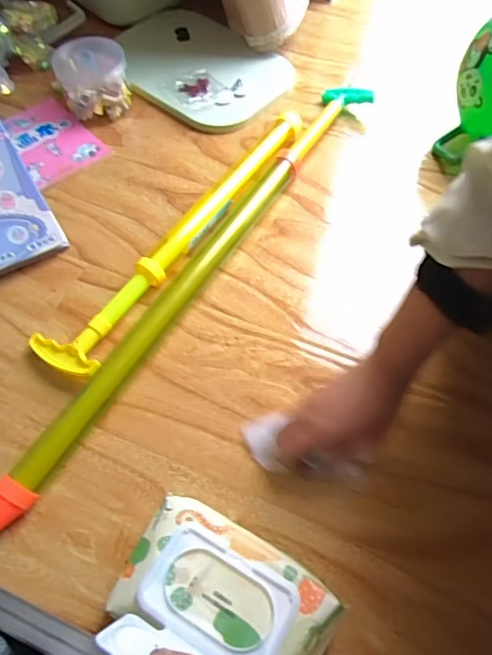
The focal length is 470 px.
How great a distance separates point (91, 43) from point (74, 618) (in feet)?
2.017

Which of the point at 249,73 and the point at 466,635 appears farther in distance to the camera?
the point at 249,73

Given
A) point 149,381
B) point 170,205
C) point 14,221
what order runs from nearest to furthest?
point 149,381, point 14,221, point 170,205

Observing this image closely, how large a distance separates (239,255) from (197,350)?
12.1 cm

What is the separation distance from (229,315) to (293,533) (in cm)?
20.7

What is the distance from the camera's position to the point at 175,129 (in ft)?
1.968

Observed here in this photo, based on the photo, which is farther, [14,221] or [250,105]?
[250,105]

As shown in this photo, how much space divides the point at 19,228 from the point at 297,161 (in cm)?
30.8

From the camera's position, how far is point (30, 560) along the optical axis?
367 mm

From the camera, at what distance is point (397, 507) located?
0.375m

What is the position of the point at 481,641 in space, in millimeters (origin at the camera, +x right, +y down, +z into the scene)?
(171, 227, 333)

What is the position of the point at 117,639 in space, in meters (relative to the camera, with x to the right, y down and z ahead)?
(-0.072, 0.174, 0.262)

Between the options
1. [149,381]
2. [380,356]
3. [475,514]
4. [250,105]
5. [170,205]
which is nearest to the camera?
[380,356]

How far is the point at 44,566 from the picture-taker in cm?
36.5

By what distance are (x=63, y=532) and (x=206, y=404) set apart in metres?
0.152

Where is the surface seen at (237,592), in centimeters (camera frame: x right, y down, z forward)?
(-0.5, 17.5, 30.8)

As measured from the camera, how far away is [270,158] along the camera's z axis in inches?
21.25

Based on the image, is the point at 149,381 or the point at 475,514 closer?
the point at 475,514

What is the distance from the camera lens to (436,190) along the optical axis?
54.8 centimetres

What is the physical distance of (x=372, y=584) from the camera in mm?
349

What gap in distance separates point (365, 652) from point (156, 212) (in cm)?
45.3

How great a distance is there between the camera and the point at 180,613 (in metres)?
0.299

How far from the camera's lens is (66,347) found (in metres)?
0.434
